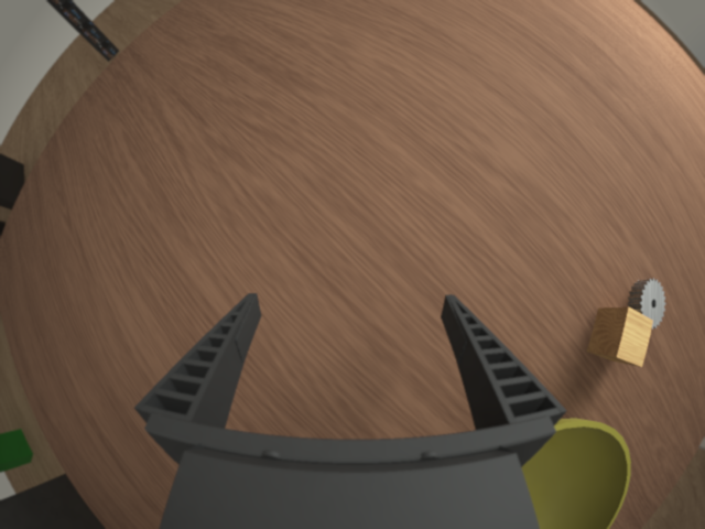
Is it more than 24 cm from the camera to the spot at (502, 179)? (yes/no) Answer: No
Along the viewing direction, how far away is the bowl located at (578, 476)? (in centimetres) Answer: Looks like 10.8 cm.
The bowl located at (578, 476) to the cube located at (620, 335), how far? (in centimetres) Answer: Approximately 9.3 cm.
Tell me the distance from the viewpoint to the cube located at (620, 335). (in centimetres) Answer: 10.7 cm from the camera.
Let me know the depth of the gear located at (648, 300). (in centimetres) Answer: It's roughly 11.8 cm from the lens.
Camera distance of the spot at (153, 309)? (in centimetres) Answer: Roughly 15.5 cm from the viewpoint.
Estimate the distance that separates the spot at (347, 283) and the gear located at (648, 300). (in centimetres) Answer: About 19.3 cm apart.
